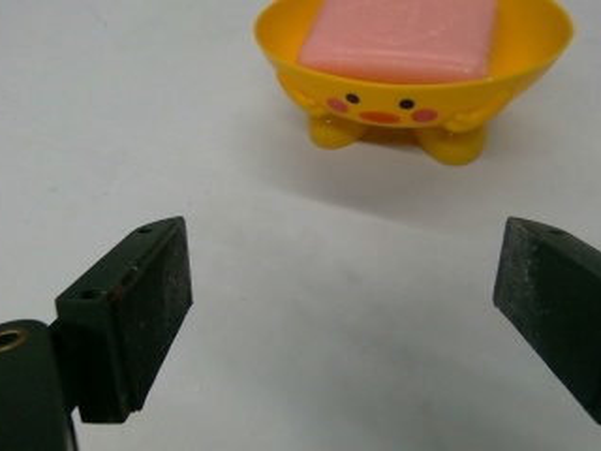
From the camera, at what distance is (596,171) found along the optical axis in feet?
0.58

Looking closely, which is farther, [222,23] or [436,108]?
[222,23]

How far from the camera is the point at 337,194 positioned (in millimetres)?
198

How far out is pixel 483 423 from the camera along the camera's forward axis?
5.55 inches

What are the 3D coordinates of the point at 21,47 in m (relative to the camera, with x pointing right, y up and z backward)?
(-0.217, 0.139, -0.320)

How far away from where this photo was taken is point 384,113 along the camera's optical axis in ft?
0.53

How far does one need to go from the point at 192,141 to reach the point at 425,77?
0.442 feet

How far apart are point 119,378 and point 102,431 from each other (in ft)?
0.41

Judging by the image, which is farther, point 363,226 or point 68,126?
point 68,126

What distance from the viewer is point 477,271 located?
0.17 metres

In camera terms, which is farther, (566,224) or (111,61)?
(111,61)

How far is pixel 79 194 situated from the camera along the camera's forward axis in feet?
0.76

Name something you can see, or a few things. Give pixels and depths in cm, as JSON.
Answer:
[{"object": "bowl", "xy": [455, 98], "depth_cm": 14.7}, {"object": "flat pink block", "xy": [400, 36], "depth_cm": 16.3}]

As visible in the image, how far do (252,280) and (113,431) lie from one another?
0.08 metres

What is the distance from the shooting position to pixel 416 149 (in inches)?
7.92

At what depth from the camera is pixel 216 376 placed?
167 millimetres

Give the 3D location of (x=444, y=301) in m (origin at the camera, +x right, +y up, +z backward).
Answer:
(0.058, -0.031, -0.163)

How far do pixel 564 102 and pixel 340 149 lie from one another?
4.45 inches
